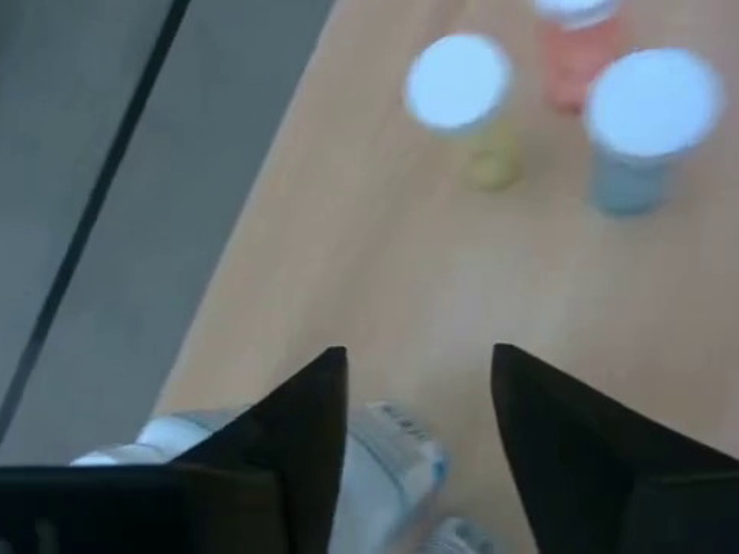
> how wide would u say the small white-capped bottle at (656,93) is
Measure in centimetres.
2.6 cm or so.
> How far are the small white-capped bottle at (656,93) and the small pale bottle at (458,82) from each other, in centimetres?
4.7 cm or so.
